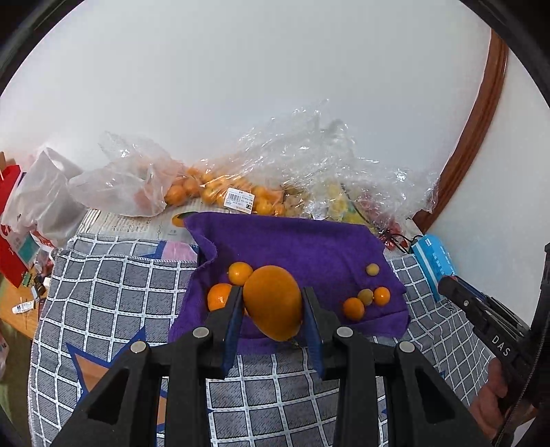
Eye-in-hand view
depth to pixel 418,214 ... 63.7 cm
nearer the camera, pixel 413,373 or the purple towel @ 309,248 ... Pixel 413,373
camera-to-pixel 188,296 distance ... 22.8 cm
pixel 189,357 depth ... 6.0 cm
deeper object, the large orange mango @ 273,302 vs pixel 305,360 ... Pixel 305,360
